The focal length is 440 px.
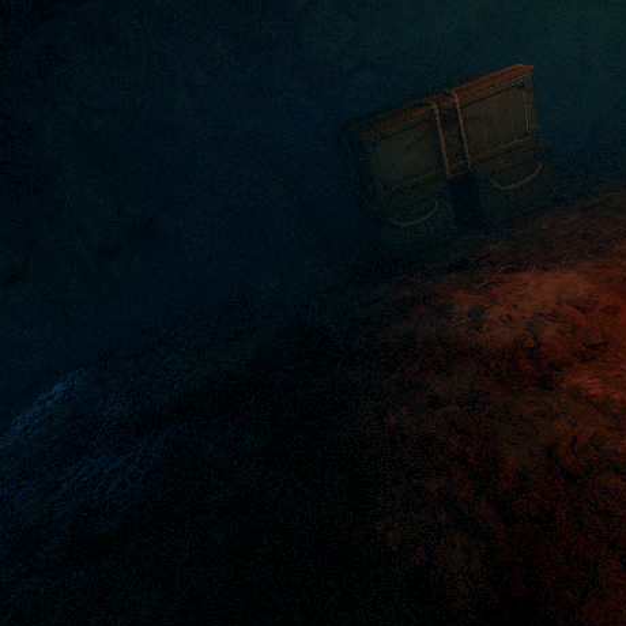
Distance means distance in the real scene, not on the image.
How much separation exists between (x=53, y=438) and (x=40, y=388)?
1861mm

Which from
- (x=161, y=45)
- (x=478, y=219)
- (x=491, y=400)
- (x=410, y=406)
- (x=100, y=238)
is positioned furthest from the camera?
(x=161, y=45)

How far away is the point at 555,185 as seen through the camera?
6.50m

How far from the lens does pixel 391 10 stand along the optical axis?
26.8 ft

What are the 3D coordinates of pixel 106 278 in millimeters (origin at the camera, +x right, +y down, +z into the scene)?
(-3484, -578, 7035)

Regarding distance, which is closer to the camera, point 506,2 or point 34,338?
point 34,338

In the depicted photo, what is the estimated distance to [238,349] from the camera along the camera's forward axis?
5.24 m

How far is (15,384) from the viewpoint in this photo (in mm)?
6306

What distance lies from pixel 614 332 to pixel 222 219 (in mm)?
6386

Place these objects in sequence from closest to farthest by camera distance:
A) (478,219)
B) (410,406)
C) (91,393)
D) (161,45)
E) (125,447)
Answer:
(410,406) → (125,447) → (91,393) → (478,219) → (161,45)

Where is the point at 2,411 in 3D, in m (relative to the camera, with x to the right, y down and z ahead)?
(-4.66, 1.48, 6.05)

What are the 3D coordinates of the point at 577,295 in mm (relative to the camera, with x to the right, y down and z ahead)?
(2274, -139, 4038)

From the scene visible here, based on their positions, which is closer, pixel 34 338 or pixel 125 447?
pixel 125 447

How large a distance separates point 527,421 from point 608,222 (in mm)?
3276

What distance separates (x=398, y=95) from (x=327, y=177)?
2100 mm

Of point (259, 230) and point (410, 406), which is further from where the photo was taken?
point (259, 230)

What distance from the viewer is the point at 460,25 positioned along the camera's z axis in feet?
26.2

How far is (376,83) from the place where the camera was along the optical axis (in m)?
8.88

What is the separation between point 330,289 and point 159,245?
3753mm

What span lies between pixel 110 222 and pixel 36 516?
15.6 feet

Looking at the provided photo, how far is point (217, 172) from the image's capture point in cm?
825

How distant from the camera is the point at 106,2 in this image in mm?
6086

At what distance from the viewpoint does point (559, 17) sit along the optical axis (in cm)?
820
